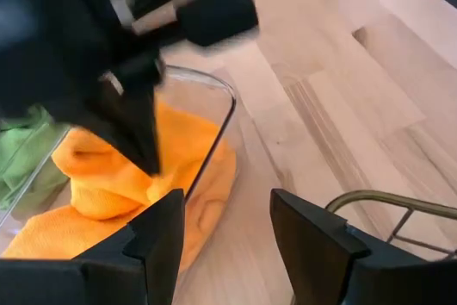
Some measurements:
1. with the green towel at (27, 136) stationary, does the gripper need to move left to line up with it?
yes
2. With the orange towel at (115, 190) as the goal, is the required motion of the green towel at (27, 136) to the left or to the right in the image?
right
